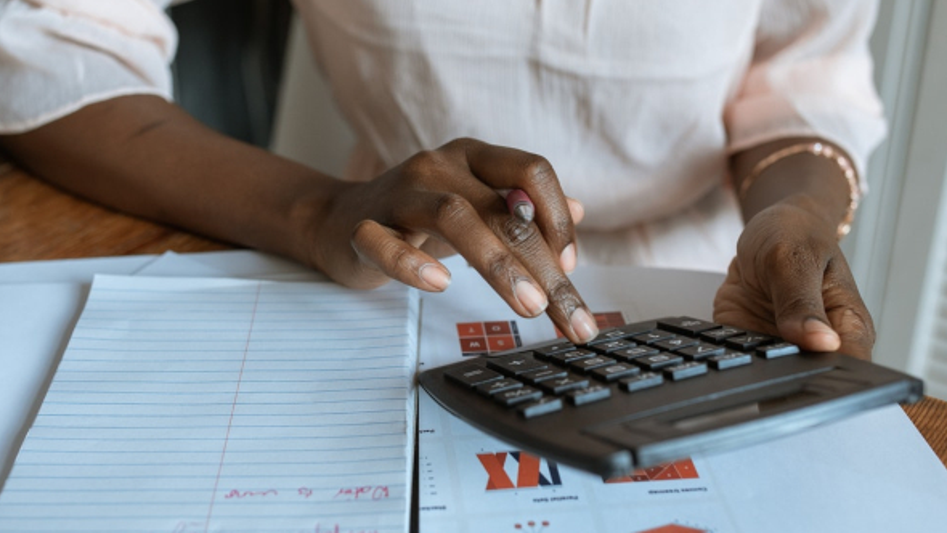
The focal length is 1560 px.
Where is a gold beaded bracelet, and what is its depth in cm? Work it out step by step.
Position in the image: (821, 153)
Opposite edges: (766, 156), (861, 191)
Apparent size = √((861 − 766)² + (191 − 156)²) = 101 px
Physical size ≈ 5.4 cm
Depth = focal length × physical size / apparent size = 1560 × 5.4 / 101 = 83.4 cm
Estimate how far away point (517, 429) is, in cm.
53.5
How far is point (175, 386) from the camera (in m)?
0.605
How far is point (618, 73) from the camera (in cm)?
82.6
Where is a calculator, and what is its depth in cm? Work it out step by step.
Position in the image: (660, 394)
Opposite edges: (434, 398), (920, 384)
Apparent size = √((920 − 434)² + (398 − 384)²) = 486 px
Physical size ≈ 17.2 cm
Depth = focal length × physical size / apparent size = 1560 × 17.2 / 486 = 55.2 cm
